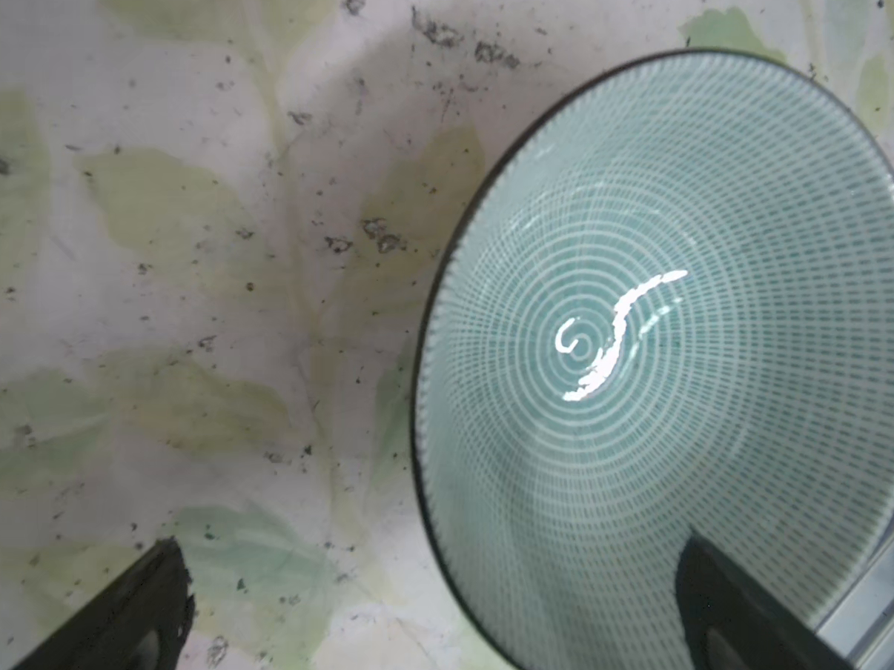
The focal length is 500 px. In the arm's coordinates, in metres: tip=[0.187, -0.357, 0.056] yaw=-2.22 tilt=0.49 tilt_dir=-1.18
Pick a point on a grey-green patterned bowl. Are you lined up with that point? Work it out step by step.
Grey-green patterned bowl: at (677, 347)
Spot straight below the gripper: (430, 575)
Error right in the image ≈ 0.077 m
Error up in the image ≈ 0.033 m
Image right, in the arm's axes = (cos(yaw), sin(yaw)) = (cos(-2.22), sin(-2.22)) = (-0.605, -0.797)
Image up, in the arm's axes = (-sin(yaw), cos(yaw)) = (0.797, -0.605)
Move = error right · image right + error up · image up = 0.077 · (-0.605, -0.797) + 0.033 · (0.797, -0.605) = (-0.020, -0.081) m
New position = tip + move = (0.187, -0.357) + (-0.020, -0.081) = (0.167, -0.438) m
Length of the move = √((-0.020)² + (-0.081)²) = 0.083 m
Lined up (within 0.02 m)? 0.083 ≥ 0.02, so no
